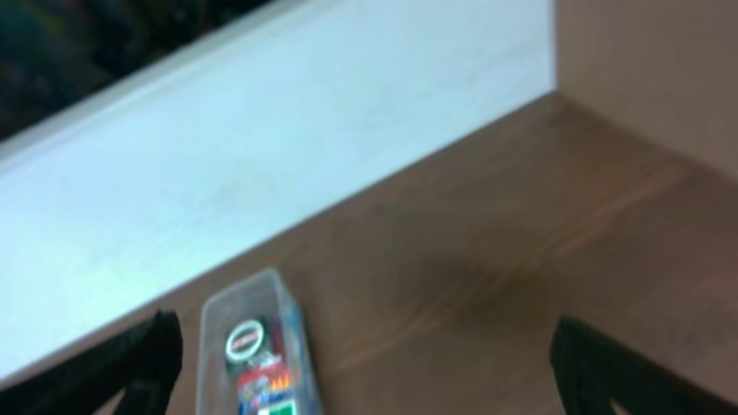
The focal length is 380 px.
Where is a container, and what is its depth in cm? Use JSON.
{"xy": [260, 385], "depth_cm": 51.4}
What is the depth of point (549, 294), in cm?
50.2
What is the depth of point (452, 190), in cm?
70.3
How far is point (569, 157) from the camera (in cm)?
65.6
